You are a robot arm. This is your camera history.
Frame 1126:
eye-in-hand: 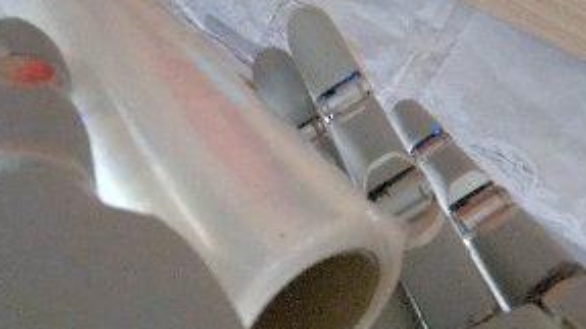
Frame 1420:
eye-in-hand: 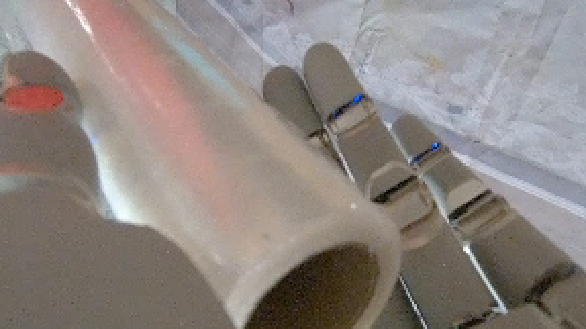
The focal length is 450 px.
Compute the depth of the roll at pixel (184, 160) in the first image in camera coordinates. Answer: 90 mm
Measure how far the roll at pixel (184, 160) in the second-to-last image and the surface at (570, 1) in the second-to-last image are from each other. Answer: 477 mm
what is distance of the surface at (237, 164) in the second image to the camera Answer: 87 mm
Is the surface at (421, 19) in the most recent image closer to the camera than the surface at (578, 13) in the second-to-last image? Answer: no
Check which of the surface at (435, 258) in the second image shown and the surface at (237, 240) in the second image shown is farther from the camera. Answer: the surface at (435, 258) in the second image shown
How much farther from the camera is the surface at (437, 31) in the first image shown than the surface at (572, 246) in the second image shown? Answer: 171 mm
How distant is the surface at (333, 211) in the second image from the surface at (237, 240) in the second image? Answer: 17 mm
